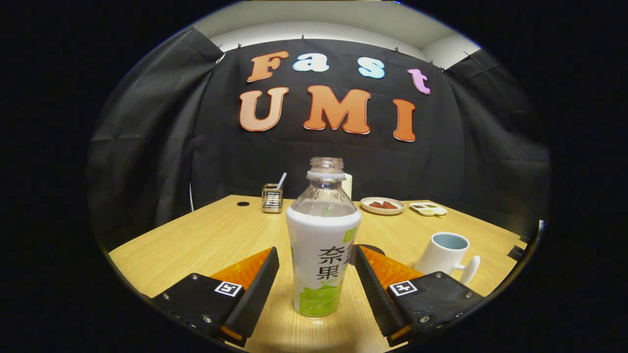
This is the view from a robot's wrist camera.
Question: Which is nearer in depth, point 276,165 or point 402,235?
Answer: point 402,235

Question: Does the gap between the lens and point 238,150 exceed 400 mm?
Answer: yes

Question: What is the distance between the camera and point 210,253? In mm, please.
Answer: 242 mm

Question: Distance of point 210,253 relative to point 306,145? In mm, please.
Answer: 673 mm

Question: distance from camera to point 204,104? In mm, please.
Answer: 688 mm

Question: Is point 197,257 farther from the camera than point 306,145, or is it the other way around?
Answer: point 306,145

